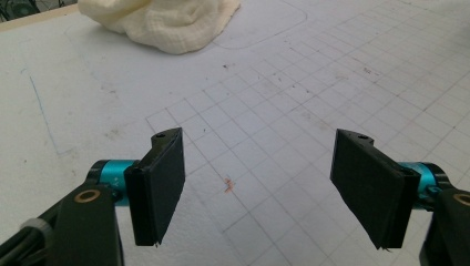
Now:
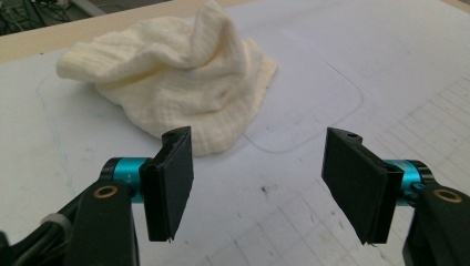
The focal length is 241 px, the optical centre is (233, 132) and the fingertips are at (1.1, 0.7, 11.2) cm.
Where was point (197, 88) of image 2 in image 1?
[174, 8]
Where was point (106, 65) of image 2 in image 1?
out of view
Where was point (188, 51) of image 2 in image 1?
out of view
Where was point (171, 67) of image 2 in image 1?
out of view
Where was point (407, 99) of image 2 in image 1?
[343, 14]
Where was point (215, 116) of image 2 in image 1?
[189, 26]
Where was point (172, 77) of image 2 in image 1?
[156, 1]
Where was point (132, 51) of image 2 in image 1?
out of view
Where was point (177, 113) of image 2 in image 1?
[161, 23]
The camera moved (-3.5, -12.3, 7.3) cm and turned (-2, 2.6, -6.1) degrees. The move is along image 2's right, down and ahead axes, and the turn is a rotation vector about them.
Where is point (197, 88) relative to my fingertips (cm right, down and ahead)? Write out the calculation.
In image 1: (174, 8)
Lens distortion: small
Without the rotation = (174, 8) rotated by (2, -2.6, 6.1) degrees = (175, -11)
Shift in y = -11 - 88 = -99 px
Pixels from centre = -11 - 132 = -143 px
Depth = (focal length * move down - pixels from centre * move ahead) / shift = (241 * (-12.3) - (-143) * 7.3) / (-99) = (-2964.3 - (-1043.9)) / (-99) = -1920.4 / (-99) = 19.4 cm
Right of the camera = (x - centre x) * depth / focal length = (197 - 233) * 19.4 / 241 = -2.9 cm
Down from the camera = (y - centre y) * depth / focal length = (88 - 132) * 19.4 / 241 = -3.5 cm
From the fingertips = (right, down, depth) - fingertips = (-2.9, -3.5, 19.4) - (1.1, 0.7, 11.2) = (-4.0, -4.2, 8.2) cm
If I closed now, would that point be between the fingertips? no
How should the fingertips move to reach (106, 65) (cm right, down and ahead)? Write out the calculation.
In image 1: out of view, so can't triangulate
Estimated depth ≈ 18.5 cm
Right of the camera = (x - centre x) * depth / focal length = (106 - 233) * 18.5 / 241 = -9.7 cm
Down from the camera = (y - centre y) * depth / focal length = (65 - 132) * 18.5 / 241 = -5.1 cm
From the fingertips = (right, down, depth) - fingertips = (-9.7, -5.1, 18.5) - (1.1, 0.7, 11.2) = (-10.8, -5.8, 7.3) cm
If I closed now, would that point be between the fingertips? no
